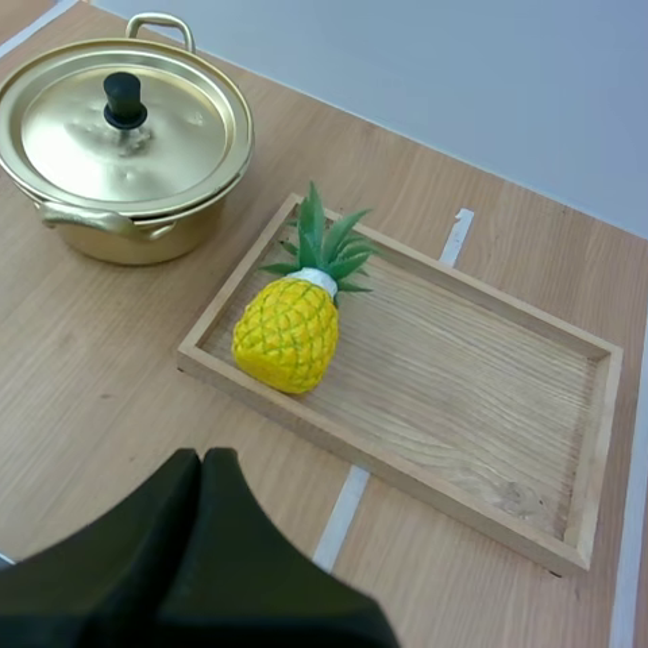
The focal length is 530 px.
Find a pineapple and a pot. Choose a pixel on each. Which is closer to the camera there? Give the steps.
Pineapple: pixel (285, 334), depth: about 28.6 cm
Pot: pixel (123, 135), depth: about 33.5 cm
Comparison: 28.6 < 33.5
Answer: pineapple
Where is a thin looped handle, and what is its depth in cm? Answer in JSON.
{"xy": [166, 23], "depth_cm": 38.6}
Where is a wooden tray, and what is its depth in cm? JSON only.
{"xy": [459, 392], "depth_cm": 34.5}
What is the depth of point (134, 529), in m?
0.075
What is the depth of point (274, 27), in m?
0.464
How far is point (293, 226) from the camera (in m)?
0.399
